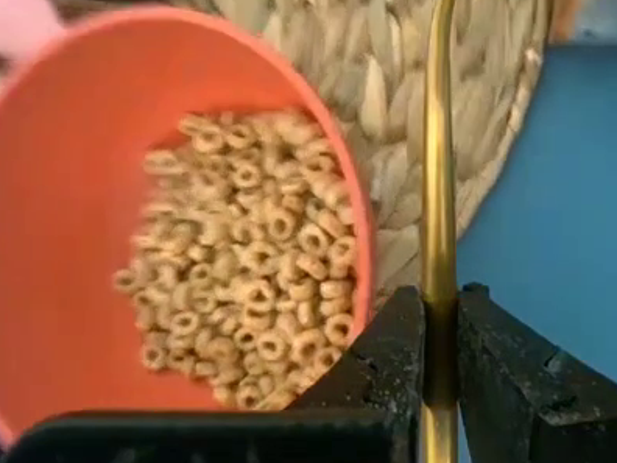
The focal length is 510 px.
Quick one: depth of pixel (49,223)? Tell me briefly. In camera coordinates, pixel (49,223) has a depth of 206 millimeters.
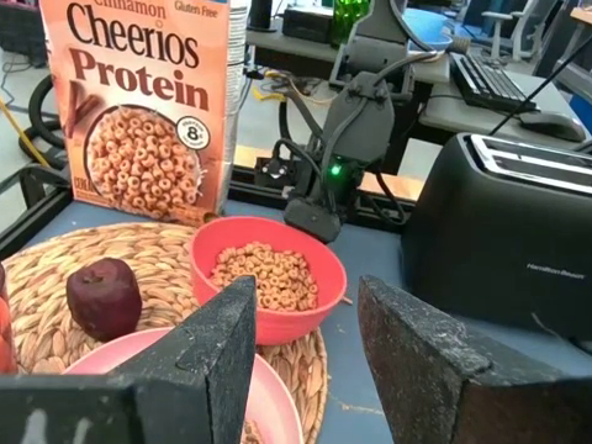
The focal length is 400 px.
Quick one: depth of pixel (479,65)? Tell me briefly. In camera coordinates, pixel (479,65) has a depth of 1122 millimeters.
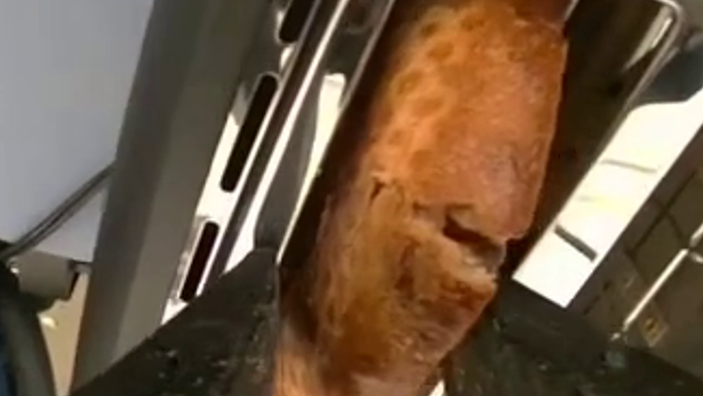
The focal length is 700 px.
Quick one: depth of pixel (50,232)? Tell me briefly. In camera coordinates, pixel (50,232) has a depth of 317 millimeters.
